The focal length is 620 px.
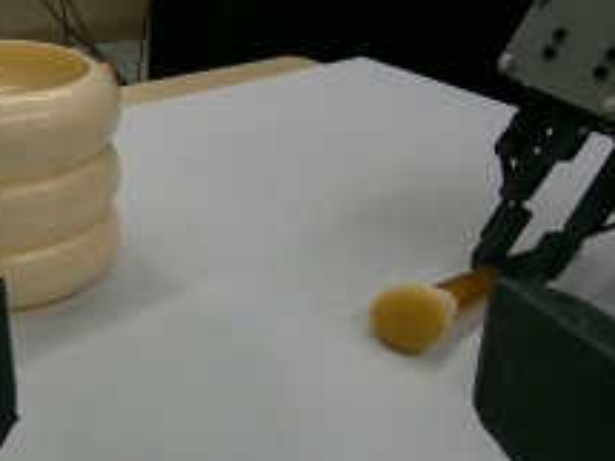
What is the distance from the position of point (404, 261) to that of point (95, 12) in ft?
5.32

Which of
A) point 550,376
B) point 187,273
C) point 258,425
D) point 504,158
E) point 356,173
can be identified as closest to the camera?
point 550,376

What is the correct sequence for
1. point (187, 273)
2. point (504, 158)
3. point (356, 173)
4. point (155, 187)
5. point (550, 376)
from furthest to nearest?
point (356, 173)
point (155, 187)
point (504, 158)
point (187, 273)
point (550, 376)

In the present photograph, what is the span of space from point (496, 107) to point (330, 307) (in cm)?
40.8

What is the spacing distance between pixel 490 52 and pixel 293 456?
996 mm

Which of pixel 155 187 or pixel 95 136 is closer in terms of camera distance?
pixel 95 136

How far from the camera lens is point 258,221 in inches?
14.97

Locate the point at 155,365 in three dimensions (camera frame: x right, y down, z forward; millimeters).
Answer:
(-65, 57, 255)

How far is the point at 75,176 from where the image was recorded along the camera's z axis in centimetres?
25.4

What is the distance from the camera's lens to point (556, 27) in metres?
0.28

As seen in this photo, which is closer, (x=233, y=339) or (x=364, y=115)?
(x=233, y=339)

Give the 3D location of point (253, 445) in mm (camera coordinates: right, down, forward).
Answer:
(-21, 81, 229)

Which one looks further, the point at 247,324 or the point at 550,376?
the point at 247,324

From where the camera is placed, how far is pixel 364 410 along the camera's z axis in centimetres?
25.8

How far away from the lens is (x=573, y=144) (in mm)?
325

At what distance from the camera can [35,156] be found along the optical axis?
0.757ft

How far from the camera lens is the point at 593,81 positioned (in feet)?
0.92

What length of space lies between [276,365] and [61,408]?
93 mm

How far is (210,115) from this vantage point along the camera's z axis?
0.52 metres

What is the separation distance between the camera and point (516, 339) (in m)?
0.10

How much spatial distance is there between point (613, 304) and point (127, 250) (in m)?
0.27

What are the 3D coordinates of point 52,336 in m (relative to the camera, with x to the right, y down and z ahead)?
(-0.112, 0.046, 0.257)

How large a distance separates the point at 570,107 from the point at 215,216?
0.19 meters
